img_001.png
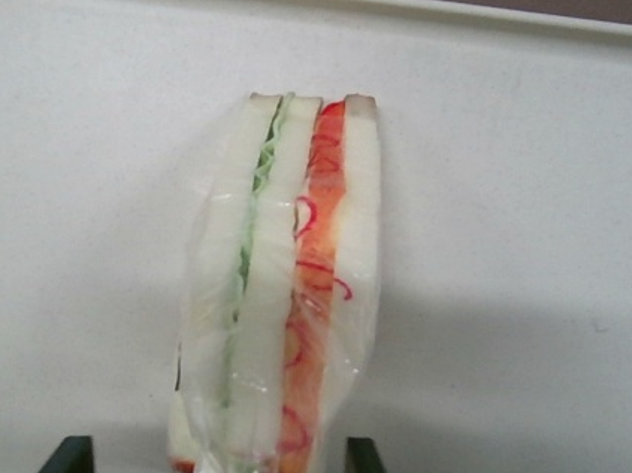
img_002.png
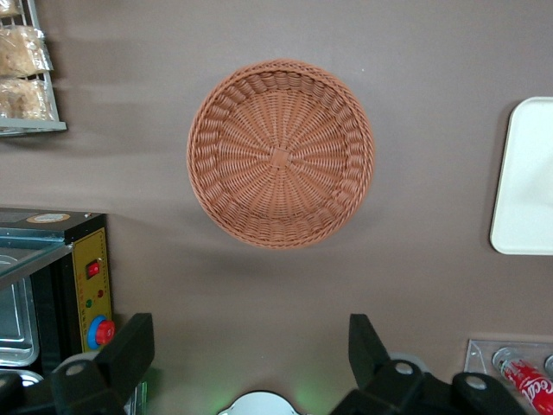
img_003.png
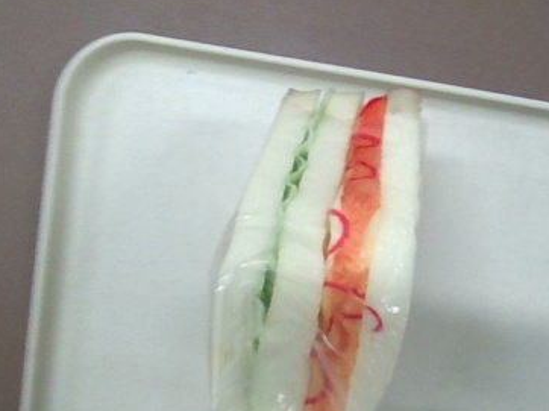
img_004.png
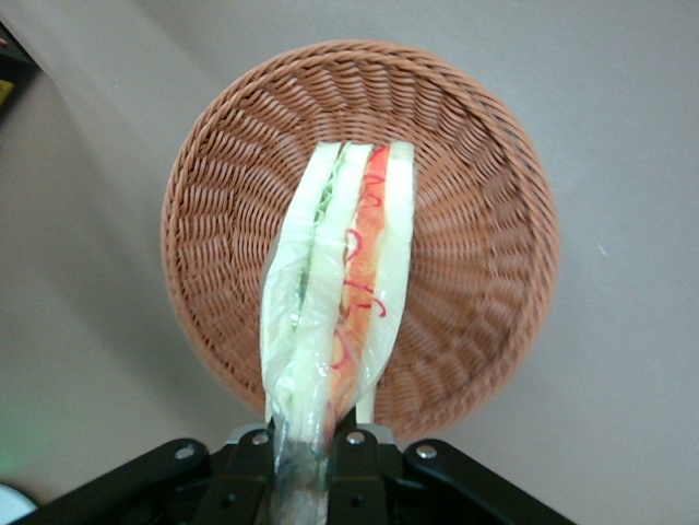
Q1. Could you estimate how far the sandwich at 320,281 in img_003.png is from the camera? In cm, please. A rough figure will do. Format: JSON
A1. {"estimate_cm": 15}

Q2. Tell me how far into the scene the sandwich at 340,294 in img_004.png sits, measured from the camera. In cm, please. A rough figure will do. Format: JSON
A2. {"estimate_cm": 15}

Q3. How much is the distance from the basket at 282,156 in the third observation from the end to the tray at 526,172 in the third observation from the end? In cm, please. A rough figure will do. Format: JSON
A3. {"estimate_cm": 42}

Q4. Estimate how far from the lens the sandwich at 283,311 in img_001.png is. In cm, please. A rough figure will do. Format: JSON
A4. {"estimate_cm": 14}

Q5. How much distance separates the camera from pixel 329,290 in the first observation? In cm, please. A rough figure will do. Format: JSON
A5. {"estimate_cm": 15}

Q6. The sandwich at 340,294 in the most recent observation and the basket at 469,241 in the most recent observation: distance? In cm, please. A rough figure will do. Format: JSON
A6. {"estimate_cm": 20}

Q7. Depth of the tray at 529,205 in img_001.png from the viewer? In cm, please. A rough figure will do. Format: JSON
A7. {"estimate_cm": 22}

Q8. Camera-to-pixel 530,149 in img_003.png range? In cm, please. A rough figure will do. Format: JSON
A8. {"estimate_cm": 25}

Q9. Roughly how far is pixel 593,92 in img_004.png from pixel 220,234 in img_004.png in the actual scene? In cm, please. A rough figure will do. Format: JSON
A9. {"estimate_cm": 31}

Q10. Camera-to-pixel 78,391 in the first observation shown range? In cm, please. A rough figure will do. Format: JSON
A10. {"estimate_cm": 22}

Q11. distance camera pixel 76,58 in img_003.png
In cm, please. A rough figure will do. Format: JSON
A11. {"estimate_cm": 27}

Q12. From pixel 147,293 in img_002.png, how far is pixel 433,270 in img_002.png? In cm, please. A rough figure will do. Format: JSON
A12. {"estimate_cm": 54}

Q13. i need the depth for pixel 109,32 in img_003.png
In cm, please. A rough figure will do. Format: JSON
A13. {"estimate_cm": 28}

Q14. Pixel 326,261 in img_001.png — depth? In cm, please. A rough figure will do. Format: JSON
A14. {"estimate_cm": 15}

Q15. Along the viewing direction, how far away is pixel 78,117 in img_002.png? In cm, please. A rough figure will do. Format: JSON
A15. {"estimate_cm": 58}

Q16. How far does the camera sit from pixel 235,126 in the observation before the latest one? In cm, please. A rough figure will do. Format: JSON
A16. {"estimate_cm": 27}

